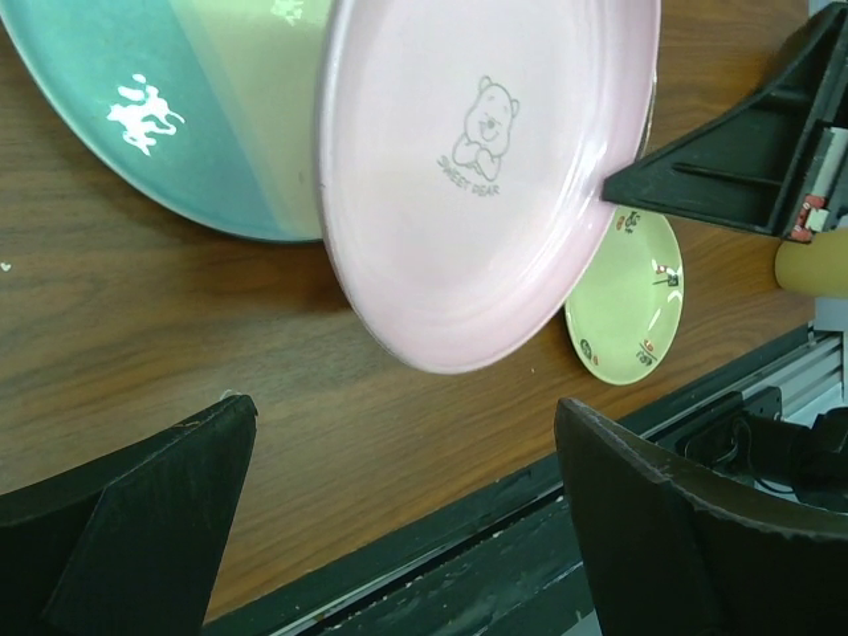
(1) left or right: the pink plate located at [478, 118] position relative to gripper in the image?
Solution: Right.
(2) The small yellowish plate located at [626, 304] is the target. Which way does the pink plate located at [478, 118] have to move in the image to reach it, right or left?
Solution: Right.
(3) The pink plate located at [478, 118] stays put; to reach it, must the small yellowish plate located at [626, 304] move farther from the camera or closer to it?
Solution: Closer.
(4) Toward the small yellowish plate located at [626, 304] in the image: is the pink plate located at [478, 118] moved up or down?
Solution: Down.
